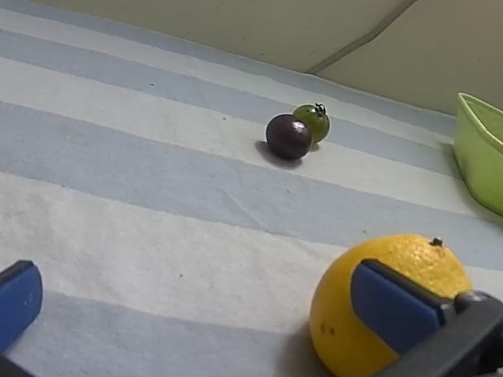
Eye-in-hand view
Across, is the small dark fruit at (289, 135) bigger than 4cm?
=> No
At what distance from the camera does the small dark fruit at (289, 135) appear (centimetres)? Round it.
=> 30
